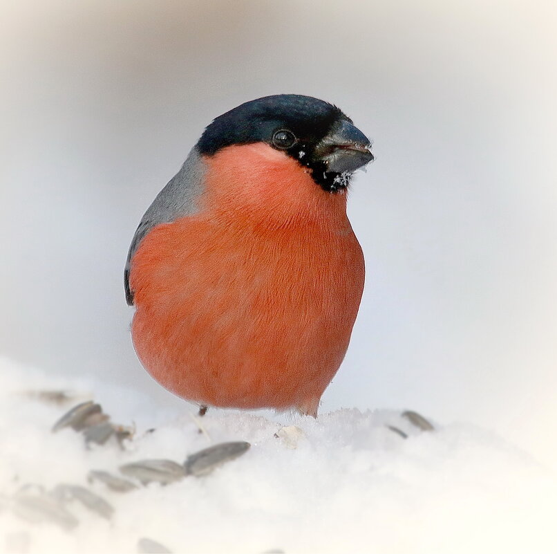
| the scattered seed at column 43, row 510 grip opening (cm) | 0.6 |
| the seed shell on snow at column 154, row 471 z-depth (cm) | 20.5 |
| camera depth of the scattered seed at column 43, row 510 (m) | 0.199 |
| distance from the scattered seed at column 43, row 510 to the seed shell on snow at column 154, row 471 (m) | 0.023 |
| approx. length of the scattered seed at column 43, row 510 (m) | 0.013 |
